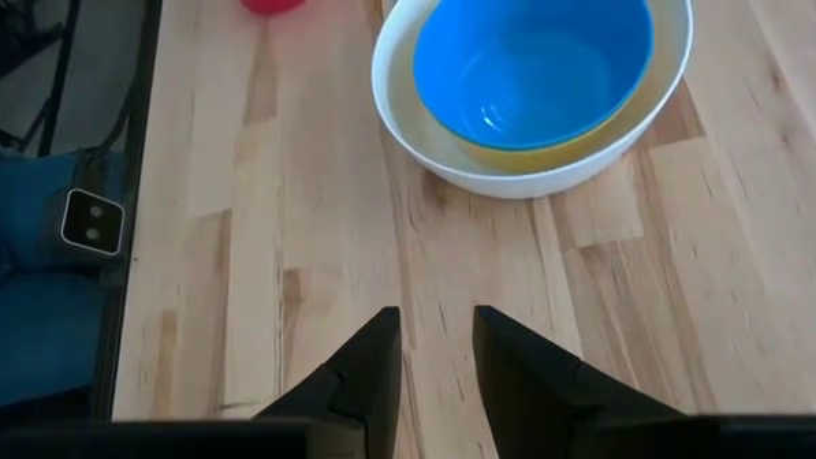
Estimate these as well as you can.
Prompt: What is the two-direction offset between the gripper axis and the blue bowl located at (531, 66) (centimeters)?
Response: Aligning the claw with the blue bowl located at (531, 66) in the gripper's own frame takes 6.8 centimeters right and 6.5 centimeters up.

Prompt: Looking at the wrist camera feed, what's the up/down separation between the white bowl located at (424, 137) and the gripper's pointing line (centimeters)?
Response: You need 2.8 centimeters up.

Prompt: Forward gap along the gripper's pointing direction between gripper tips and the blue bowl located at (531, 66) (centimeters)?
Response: The blue bowl located at (531, 66) is 19.5 centimeters ahead.

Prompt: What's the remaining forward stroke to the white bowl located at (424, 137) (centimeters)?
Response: 14.5 centimeters ahead.

